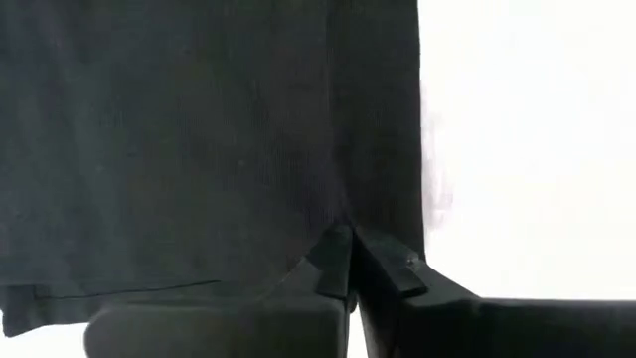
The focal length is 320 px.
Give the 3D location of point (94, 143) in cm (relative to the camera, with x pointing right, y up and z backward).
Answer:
(-9.0, 1.5, -12.6)

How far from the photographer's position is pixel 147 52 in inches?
4.66

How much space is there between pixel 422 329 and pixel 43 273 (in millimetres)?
165

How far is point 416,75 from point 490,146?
0.036 m

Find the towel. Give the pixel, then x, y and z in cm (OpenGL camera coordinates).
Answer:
[343, 214], at (0.9, -1.2, -12.4)

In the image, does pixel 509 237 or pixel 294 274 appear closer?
pixel 294 274

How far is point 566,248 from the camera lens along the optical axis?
0.116 metres

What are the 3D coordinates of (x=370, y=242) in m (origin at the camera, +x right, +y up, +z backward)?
(0.013, -0.016, -0.086)

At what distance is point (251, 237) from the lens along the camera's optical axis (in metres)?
0.130

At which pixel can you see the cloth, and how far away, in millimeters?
(343, 169), 121 millimeters

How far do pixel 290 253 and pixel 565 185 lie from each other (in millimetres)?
104

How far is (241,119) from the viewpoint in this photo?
0.121 metres

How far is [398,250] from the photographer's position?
0.262ft

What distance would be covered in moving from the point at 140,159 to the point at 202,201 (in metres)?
0.029

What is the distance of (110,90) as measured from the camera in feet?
0.400

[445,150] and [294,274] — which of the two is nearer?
[294,274]

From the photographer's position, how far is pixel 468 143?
0.372ft

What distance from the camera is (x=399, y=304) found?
0.061 m

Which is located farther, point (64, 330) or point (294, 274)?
point (64, 330)
